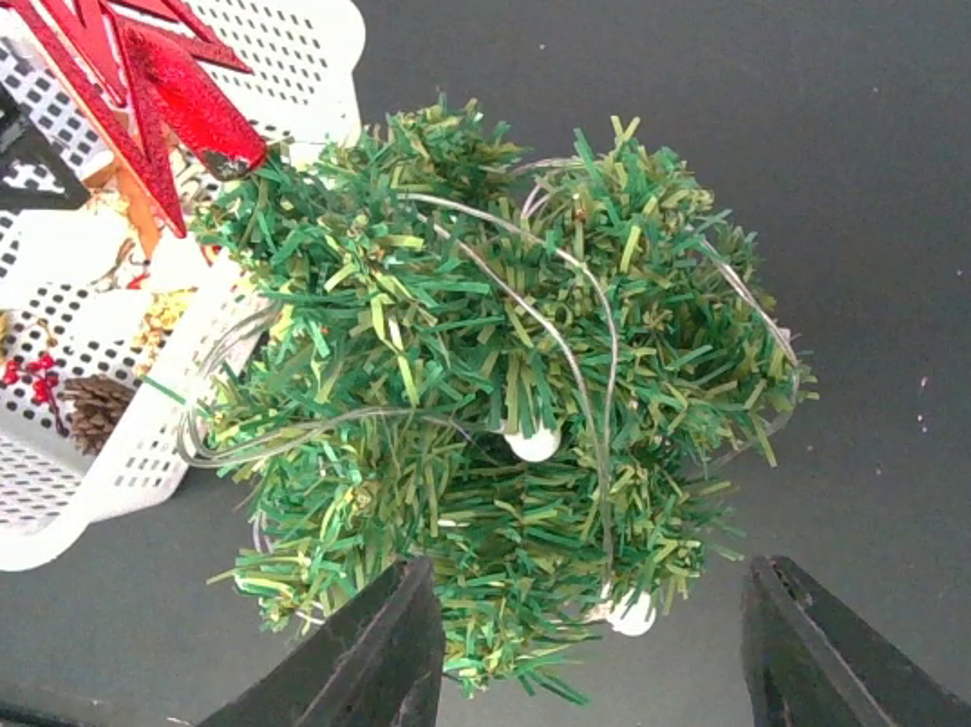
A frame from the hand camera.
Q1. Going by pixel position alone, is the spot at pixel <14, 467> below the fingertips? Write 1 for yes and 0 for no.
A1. 0

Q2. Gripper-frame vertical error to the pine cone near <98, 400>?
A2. down: 5.5 inches

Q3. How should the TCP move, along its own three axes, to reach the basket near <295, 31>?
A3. left: 7.1 inches, up: 2.3 inches, forward: 15.8 inches

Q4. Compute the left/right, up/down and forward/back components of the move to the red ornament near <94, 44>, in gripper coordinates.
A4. left: 3.0 inches, up: 2.6 inches, forward: 1.7 inches

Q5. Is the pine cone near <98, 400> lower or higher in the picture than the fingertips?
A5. higher

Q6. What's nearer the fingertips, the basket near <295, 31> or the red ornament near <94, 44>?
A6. the red ornament

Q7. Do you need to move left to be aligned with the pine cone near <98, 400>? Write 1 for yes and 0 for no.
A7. 1

